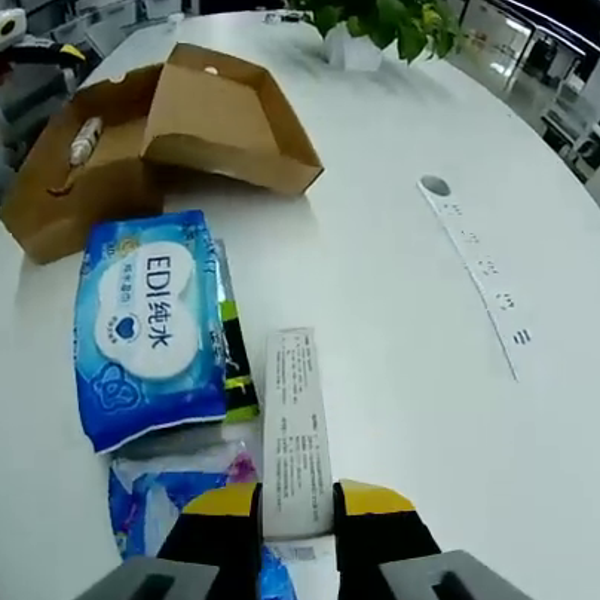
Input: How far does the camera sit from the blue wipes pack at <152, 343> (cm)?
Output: approximately 18.3 cm
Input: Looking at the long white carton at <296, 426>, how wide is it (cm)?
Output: approximately 2.7 cm
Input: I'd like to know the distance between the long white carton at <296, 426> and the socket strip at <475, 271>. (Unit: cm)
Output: approximately 26.4 cm
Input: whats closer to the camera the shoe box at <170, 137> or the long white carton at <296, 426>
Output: the long white carton
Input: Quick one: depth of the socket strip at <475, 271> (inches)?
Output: approximately 11.1 in
